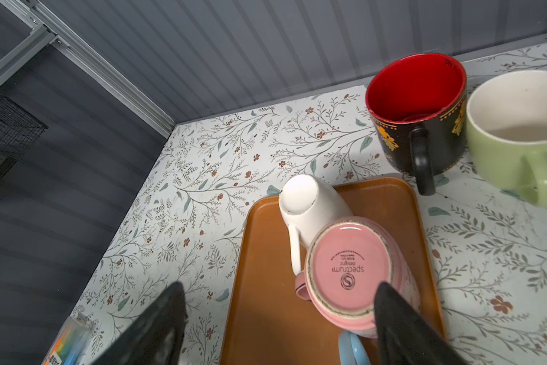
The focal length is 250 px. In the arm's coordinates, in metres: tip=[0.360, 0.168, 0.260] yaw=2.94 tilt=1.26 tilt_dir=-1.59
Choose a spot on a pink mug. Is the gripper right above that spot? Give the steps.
Pink mug: pixel (356, 257)
Spot straight below the gripper: (394, 360)
Error right in the picture: about 0.006 m (measured parallel to the ground, though from here the point appears left of the landing spot)
Error up in the picture: about 0.056 m
Picture right, in the arm's axes = (cos(yaw), sin(yaw)) = (cos(2.94), sin(2.94)) = (-0.980, 0.200)
Picture up, in the arm's axes = (-sin(yaw), cos(yaw)) = (-0.200, -0.980)
Move = error right * picture right + error up * picture up = 0.006 * (-0.980, 0.200) + 0.056 * (-0.200, -0.980) = (-0.017, -0.054) m
Goal = tip + move = (0.360, 0.168) + (-0.017, -0.054) = (0.343, 0.114) m
Distance to move = sqrt((-0.017)^2 + (-0.054)^2) = 0.057 m
Lined up (within 0.02 m)? 0.057 >= 0.02, so no
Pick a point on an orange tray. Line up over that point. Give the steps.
Orange tray: pixel (279, 338)
Spot straight below the gripper: (394, 360)
Error right in the picture: about -0.133 m
Error up in the picture: about 0.027 m
Picture right, in the arm's axes = (cos(yaw), sin(yaw)) = (cos(2.94), sin(2.94)) = (-0.980, 0.200)
Picture up, in the arm's axes = (-sin(yaw), cos(yaw)) = (-0.200, -0.980)
Move = error right * picture right + error up * picture up = -0.133 * (-0.980, 0.200) + 0.027 * (-0.200, -0.980) = (0.125, -0.053) m
Goal = tip + move = (0.360, 0.168) + (0.125, -0.053) = (0.485, 0.115) m
Distance to move = sqrt(0.125^2 + (-0.053)^2) = 0.136 m
Lined up before moving (within 0.02 m)? 0.136 >= 0.02, so no
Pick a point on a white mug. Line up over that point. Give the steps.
White mug: pixel (311, 203)
Spot straight below the gripper: (394, 360)
Error right in the picture: about -0.033 m
Error up in the picture: about 0.123 m
Picture right, in the arm's axes = (cos(yaw), sin(yaw)) = (cos(2.94), sin(2.94)) = (-0.980, 0.200)
Picture up, in the arm's axes = (-sin(yaw), cos(yaw)) = (-0.200, -0.980)
Move = error right * picture right + error up * picture up = -0.033 * (-0.980, 0.200) + 0.123 * (-0.200, -0.980) = (0.008, -0.127) m
Goal = tip + move = (0.360, 0.168) + (0.008, -0.127) = (0.368, 0.041) m
Distance to move = sqrt(0.008^2 + (-0.127)^2) = 0.127 m
Lined up before moving (within 0.02 m)? 0.127 >= 0.02, so no
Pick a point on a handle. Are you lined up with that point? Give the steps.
Handle: pixel (417, 135)
Spot straight below the gripper: (394, 360)
Error right in the picture: about 0.092 m
Error up in the picture: about 0.163 m
Picture right, in the arm's axes = (cos(yaw), sin(yaw)) = (cos(2.94), sin(2.94)) = (-0.980, 0.200)
Picture up, in the arm's axes = (-sin(yaw), cos(yaw)) = (-0.200, -0.980)
Move = error right * picture right + error up * picture up = 0.092 * (-0.980, 0.200) + 0.163 * (-0.200, -0.980) = (-0.123, -0.141) m
Goal = tip + move = (0.360, 0.168) + (-0.123, -0.141) = (0.237, 0.027) m
Distance to move = sqrt((-0.123)^2 + (-0.141)^2) = 0.187 m
Lined up (within 0.02 m)? 0.187 >= 0.02, so no
